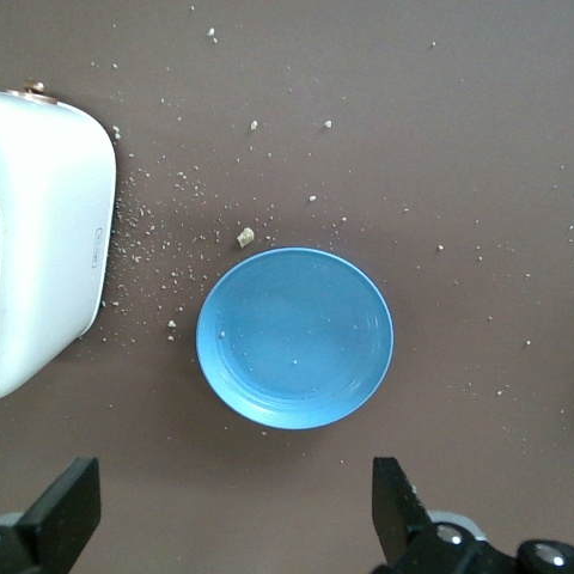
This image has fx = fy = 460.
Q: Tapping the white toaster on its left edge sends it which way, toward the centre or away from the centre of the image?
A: toward the centre
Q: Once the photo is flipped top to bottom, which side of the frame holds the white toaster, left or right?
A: left
